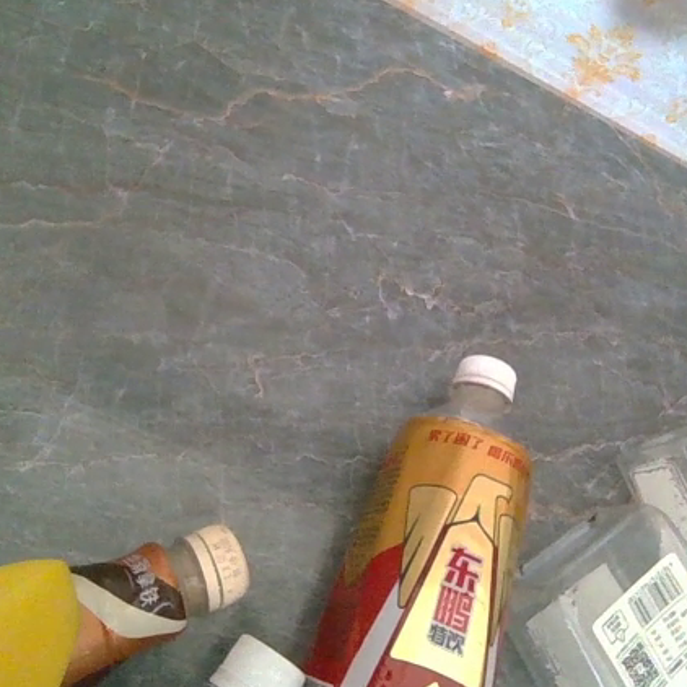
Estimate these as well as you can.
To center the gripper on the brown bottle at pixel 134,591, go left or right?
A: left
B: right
A

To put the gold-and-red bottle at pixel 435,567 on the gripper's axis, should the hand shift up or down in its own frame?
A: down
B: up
A

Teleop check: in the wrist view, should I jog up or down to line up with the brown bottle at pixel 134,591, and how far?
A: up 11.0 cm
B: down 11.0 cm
B

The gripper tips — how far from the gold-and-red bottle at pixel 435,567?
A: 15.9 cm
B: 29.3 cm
A

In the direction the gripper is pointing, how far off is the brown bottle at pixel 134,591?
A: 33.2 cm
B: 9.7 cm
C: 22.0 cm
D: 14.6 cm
B

